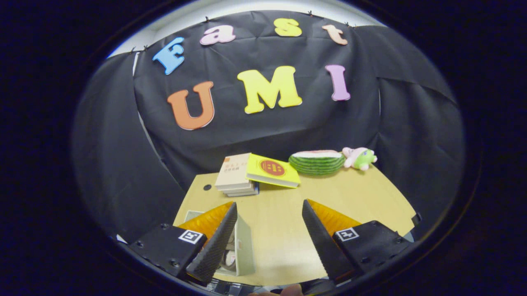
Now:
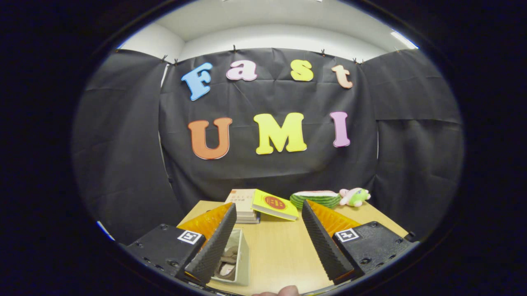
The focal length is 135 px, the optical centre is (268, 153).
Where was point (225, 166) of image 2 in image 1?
[214, 133]
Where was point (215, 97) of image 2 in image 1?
[191, 64]
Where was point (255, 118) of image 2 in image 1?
[239, 76]
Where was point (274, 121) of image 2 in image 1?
[262, 76]
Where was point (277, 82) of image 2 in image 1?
[260, 39]
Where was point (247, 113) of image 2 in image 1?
[229, 72]
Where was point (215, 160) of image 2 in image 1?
[203, 129]
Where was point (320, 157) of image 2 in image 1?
[318, 111]
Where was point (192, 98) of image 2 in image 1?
[167, 72]
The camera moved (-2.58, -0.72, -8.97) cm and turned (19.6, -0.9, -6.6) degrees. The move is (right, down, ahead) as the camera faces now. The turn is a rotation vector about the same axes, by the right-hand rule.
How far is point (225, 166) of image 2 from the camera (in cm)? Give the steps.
Same point in image 1: (214, 133)
Lens distortion: small
With the camera's turn undone = (214, 133) rotated by (-19.6, 0.9, 6.6) degrees = (216, 174)
Parallax in x = 216 - 225 = -9 px, too small to triangulate
Depth by eye ≈ 89.3 cm
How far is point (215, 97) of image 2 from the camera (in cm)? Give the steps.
Same point in image 1: (191, 64)
Lens distortion: too large to triangulate
Depth by eye ≈ 81.2 cm
